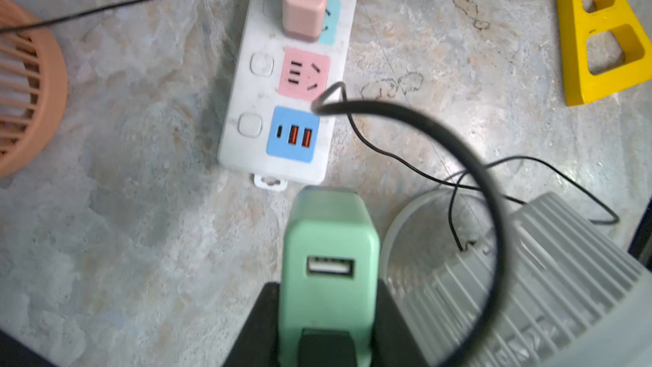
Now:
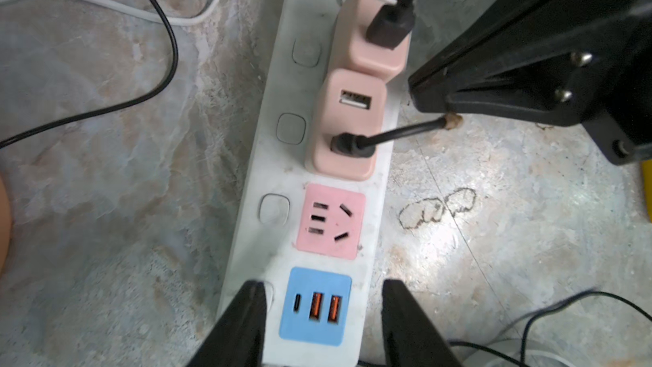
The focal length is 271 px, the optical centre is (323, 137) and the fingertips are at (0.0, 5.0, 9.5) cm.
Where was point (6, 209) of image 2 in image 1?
[64, 72]
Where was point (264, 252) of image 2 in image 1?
[255, 93]
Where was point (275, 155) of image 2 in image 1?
[262, 24]
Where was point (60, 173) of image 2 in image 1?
[101, 48]
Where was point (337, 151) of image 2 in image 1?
out of view
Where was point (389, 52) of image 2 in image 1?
out of view
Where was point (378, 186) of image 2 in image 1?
[340, 52]
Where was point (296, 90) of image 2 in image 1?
out of view
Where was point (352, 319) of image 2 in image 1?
[319, 145]
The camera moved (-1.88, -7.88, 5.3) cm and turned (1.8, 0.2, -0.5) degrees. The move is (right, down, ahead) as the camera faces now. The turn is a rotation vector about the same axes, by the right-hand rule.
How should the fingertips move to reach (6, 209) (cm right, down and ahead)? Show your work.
In image 1: (64, 72)
Lens distortion: small
Without the rotation = (64, 72) rotated by (-1.8, -0.2, 0.5) degrees = (65, 78)
Parallax in y = 78 - 209 = -131 px
Pixels from centre = 78 - 137 = -59 px
Depth = (focal length * move down - pixels from centre * move ahead) / parallax = (271 * (-7.88) - (-59) * 5.3) / (-131) = (-2135.48 - (-312.7)) / (-131) = -1822.78 / (-131) = 13.9 cm
Right of the camera ~ -16.4 cm
Down from the camera ~ 3.5 cm
Offset = (right, down, depth) - fingertips = (-16.4, 3.5, 13.9) - (0.0, 5.0, 9.5) = (-16.4, -1.5, 4.4) cm
Is that point where the fingertips would close? no
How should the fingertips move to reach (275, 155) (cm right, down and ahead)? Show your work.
In image 1: (262, 24)
Lens distortion: small, but non-square pixels can throw off triangulation
Depth ~ 14.5 cm
Right of the camera = (x - centre x) * depth / focal length = (275 - 323) * 14.5 / 271 = -2.6 cm
Down from the camera = (y - centre y) * depth / focal length = (155 - 137) * 14.5 / 271 = 1.0 cm
Offset = (right, down, depth) - fingertips = (-2.6, 1.0, 14.5) - (0.0, 5.0, 9.5) = (-2.6, -4.0, 5.0) cm
Is that point where the fingertips would close? no
